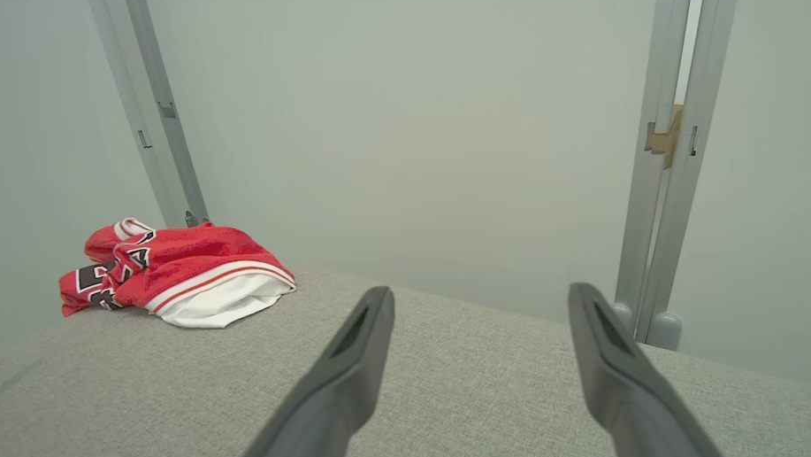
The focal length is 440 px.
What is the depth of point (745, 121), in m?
0.492
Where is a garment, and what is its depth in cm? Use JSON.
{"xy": [173, 273], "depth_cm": 41.4}
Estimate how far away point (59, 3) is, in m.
0.710
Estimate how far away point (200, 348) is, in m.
0.363
